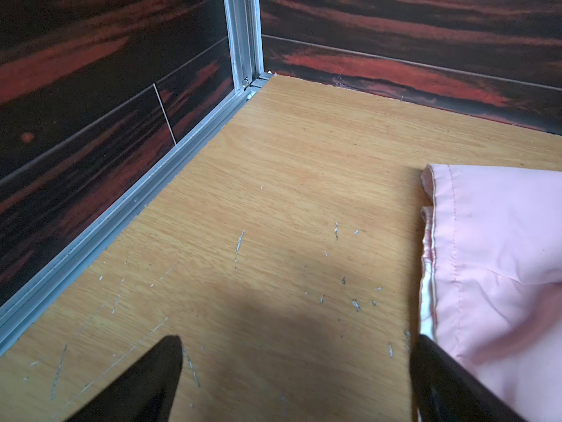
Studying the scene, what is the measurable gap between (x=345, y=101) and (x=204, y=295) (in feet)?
1.012

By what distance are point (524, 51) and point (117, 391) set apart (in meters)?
0.470

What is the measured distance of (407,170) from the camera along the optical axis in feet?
0.839

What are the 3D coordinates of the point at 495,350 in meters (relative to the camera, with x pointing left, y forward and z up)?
(-0.133, 0.138, -0.081)

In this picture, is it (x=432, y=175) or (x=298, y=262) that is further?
(x=432, y=175)

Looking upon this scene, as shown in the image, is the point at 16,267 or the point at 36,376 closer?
the point at 36,376

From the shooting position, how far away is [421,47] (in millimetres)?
323

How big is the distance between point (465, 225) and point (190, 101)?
0.368 m

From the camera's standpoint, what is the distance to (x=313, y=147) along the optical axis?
283mm

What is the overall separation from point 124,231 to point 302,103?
0.882 feet

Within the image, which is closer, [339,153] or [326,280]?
[326,280]

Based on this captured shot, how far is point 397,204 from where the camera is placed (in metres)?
0.226

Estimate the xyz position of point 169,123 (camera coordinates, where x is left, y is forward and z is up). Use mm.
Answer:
(151, 333, 110)

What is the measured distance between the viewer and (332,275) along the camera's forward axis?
18.3cm

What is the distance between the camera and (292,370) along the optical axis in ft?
0.478

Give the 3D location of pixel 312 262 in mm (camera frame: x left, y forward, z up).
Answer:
(-26, 190, -40)

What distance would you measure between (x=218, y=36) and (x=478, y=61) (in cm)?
37.3

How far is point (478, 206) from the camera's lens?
0.610 feet

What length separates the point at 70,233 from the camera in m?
0.254

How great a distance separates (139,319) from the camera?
16.7 centimetres

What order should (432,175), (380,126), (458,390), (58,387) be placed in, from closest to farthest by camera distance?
(458,390) < (58,387) < (432,175) < (380,126)

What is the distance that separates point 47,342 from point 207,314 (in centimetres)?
10.1

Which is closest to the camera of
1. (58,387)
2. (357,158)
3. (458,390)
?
(458,390)
